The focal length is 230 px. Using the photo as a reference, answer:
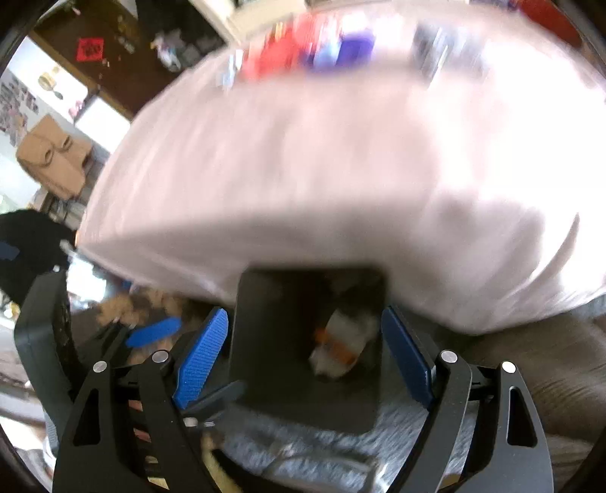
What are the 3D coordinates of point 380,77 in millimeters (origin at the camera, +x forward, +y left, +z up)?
(131, -58, 127)

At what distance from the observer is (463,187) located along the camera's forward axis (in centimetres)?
8.6

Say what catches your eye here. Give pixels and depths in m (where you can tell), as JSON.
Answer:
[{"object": "orange candy tube", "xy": [336, 347], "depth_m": 0.426}, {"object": "dark bin", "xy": [261, 322]}, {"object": "white cloth", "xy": [322, 170], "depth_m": 0.118}]

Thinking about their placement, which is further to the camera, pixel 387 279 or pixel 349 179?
pixel 387 279

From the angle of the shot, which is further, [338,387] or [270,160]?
[338,387]

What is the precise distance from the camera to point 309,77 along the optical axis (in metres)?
0.166

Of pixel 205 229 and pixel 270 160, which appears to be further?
pixel 205 229

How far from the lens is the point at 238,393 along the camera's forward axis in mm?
135

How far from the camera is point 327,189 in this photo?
0.114 meters

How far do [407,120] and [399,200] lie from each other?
5.1 cm

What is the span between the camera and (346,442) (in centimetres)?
35.6

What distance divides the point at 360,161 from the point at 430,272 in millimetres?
113

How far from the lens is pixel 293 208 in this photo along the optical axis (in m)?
0.125

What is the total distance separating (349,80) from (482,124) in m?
0.103

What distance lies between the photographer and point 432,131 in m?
0.098

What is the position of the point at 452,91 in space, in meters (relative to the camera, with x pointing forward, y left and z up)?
(0.102, -0.097, 0.103)

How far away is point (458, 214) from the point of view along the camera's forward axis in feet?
0.313

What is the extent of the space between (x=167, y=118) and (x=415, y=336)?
450mm
